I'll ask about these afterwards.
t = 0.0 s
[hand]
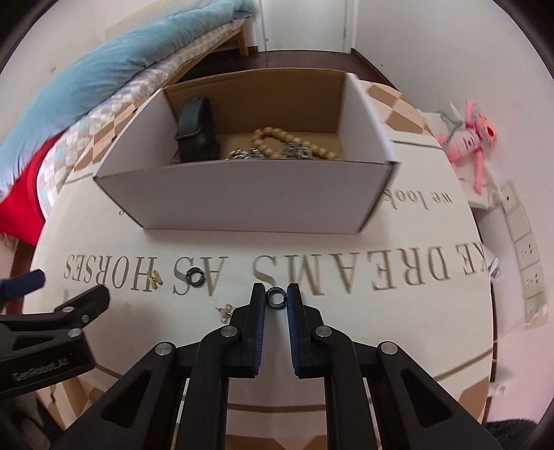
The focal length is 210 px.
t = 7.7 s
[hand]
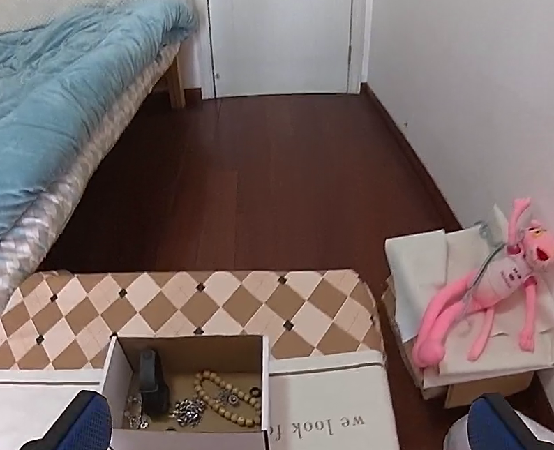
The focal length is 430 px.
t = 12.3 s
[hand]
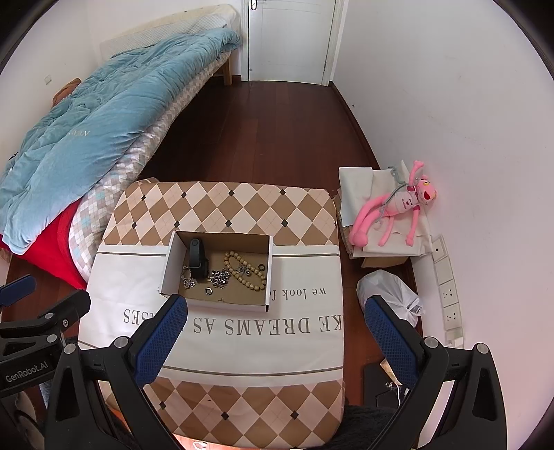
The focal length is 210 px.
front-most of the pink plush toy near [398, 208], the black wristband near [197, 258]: the black wristband
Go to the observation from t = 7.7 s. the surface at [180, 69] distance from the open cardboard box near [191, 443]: 92.0 in
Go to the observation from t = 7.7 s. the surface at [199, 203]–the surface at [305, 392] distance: 47.9 in
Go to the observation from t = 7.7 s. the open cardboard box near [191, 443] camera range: 15.3 in
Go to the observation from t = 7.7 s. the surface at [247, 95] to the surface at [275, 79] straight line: 7.6 in
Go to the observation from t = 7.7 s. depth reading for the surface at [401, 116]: 74.4 in
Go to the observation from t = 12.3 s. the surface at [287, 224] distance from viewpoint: 18.2 in
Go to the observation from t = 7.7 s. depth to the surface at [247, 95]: 99.5 in
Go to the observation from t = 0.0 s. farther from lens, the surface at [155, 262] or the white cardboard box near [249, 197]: the surface at [155, 262]
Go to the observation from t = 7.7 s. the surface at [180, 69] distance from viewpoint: 93.4 in
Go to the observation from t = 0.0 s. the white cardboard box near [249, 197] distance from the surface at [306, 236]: 2.1 in
